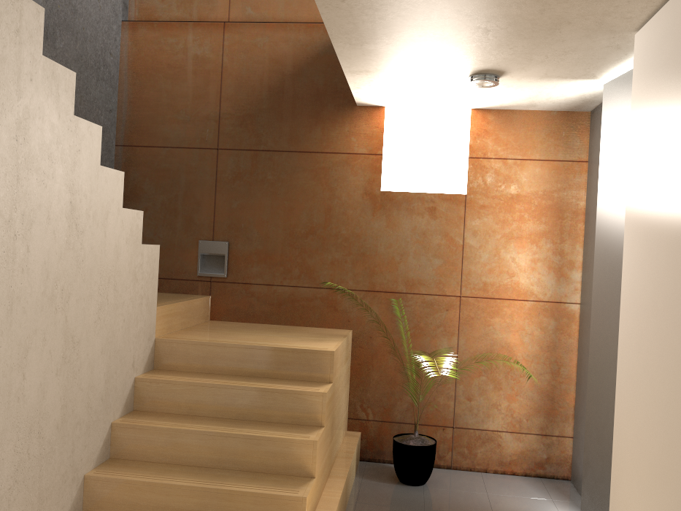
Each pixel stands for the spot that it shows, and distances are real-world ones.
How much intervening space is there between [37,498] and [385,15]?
2.50 m

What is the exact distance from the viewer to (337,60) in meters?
4.63

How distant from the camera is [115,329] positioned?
128 inches

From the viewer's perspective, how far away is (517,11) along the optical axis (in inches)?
106

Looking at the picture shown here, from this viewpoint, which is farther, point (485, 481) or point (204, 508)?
point (485, 481)

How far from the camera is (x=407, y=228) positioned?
4570mm

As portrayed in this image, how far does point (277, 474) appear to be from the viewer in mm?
3149

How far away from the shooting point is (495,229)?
14.8 ft

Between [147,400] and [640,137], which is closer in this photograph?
[640,137]

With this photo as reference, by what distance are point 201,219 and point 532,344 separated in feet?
8.27

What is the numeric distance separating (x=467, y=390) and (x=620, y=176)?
186cm

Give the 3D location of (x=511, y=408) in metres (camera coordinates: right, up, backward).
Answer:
(1.18, -1.06, -4.49)

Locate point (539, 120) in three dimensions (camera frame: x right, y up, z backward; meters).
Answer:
(1.37, 0.93, -4.46)

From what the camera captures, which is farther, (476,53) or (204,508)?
(476,53)

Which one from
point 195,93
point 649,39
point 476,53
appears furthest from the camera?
point 195,93

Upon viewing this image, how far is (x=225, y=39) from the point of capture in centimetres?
472

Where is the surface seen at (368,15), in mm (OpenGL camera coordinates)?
(122, 1052, -2834)

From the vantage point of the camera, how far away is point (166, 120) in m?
4.78

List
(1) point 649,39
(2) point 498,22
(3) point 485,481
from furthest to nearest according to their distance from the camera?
1. (3) point 485,481
2. (2) point 498,22
3. (1) point 649,39

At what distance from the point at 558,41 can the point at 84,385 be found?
8.94 ft

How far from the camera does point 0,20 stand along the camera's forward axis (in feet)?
7.34

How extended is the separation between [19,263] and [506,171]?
3.19 m

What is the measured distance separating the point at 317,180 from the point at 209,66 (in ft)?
3.84
